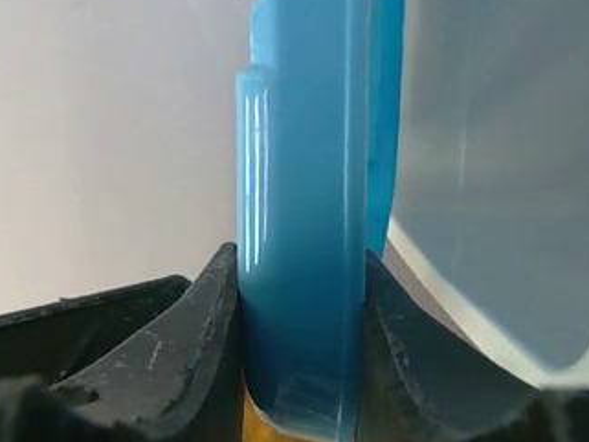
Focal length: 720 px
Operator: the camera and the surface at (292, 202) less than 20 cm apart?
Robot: yes
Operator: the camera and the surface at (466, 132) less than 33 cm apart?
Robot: no
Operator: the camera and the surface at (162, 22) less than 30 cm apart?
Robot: no
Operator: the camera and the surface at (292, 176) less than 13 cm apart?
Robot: yes
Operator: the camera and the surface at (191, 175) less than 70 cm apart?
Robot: yes
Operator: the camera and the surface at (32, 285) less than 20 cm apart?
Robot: no
